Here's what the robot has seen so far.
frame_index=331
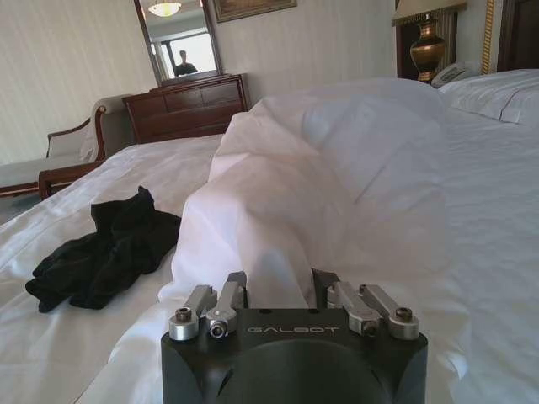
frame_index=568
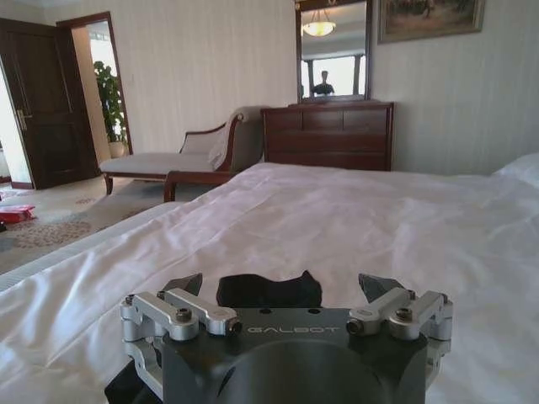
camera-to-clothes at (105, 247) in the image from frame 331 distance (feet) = 2
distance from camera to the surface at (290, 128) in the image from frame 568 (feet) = 10
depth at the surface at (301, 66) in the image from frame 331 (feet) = 11
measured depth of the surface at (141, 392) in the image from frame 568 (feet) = 1
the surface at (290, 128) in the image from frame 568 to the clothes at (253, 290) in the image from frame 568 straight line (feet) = 9
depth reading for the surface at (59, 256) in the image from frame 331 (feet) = 2
